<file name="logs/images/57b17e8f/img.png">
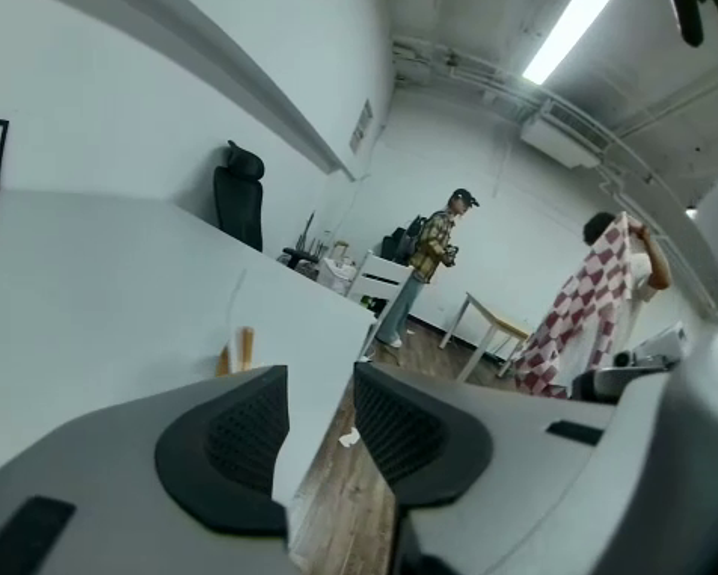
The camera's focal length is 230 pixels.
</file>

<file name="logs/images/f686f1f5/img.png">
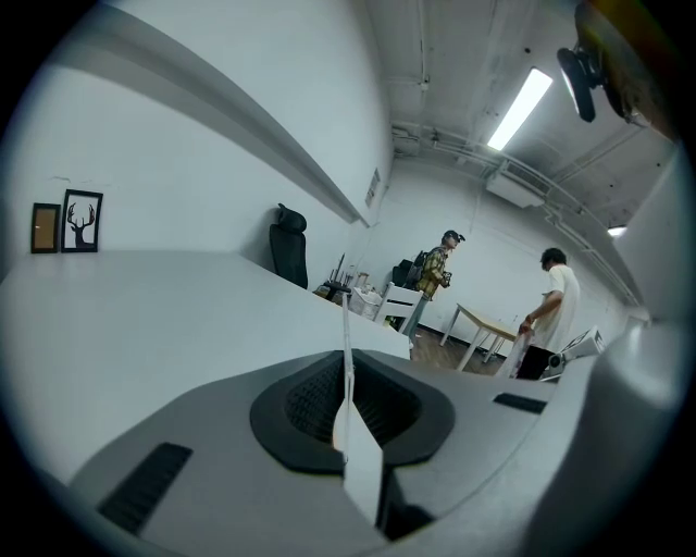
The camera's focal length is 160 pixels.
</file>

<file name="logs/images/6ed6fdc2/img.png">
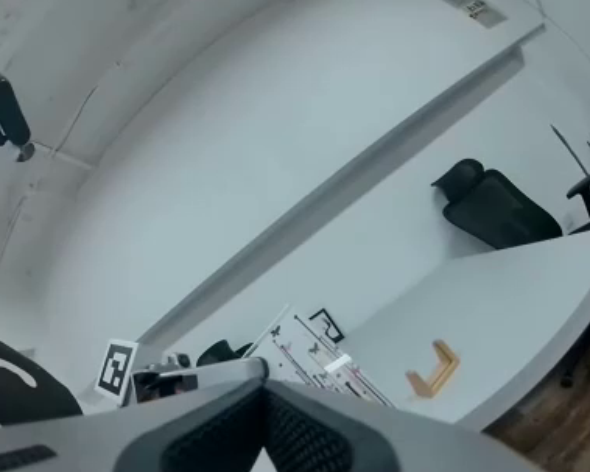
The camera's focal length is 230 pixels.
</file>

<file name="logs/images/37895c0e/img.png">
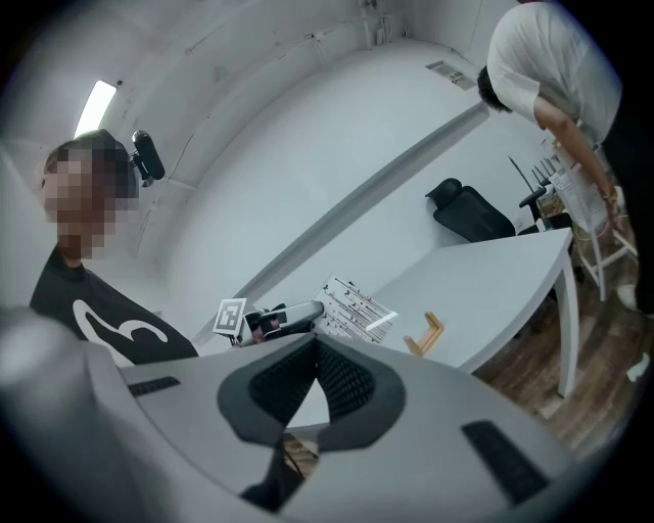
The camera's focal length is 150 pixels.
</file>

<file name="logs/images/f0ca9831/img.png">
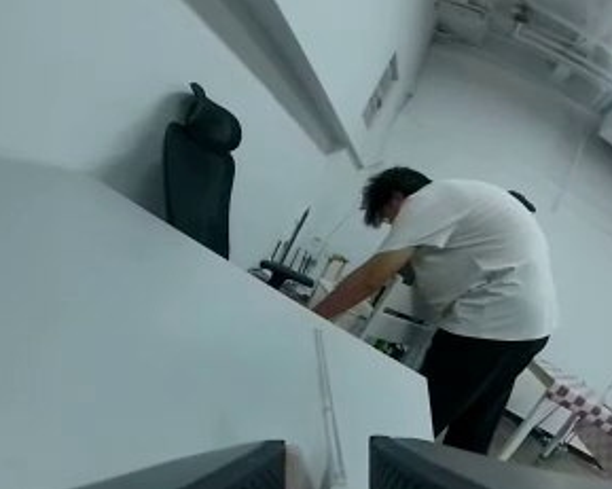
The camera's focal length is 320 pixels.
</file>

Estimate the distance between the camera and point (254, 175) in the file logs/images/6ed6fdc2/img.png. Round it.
128 centimeters.
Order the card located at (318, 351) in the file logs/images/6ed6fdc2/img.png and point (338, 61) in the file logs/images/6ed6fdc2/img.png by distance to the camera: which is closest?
The card located at (318, 351) in the file logs/images/6ed6fdc2/img.png.
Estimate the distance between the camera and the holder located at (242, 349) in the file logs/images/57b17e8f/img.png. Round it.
26 centimeters.
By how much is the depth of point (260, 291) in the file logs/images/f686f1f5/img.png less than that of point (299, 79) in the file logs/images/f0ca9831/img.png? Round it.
91 centimeters.
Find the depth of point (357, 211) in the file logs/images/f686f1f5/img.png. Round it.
192 centimeters.
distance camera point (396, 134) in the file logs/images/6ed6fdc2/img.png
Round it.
126 centimeters.
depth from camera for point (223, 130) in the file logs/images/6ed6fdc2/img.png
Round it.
137 centimeters.
